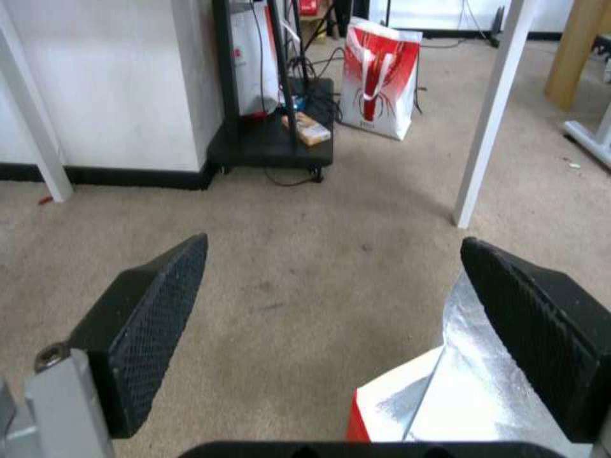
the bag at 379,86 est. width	28cm
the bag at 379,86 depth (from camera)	120cm
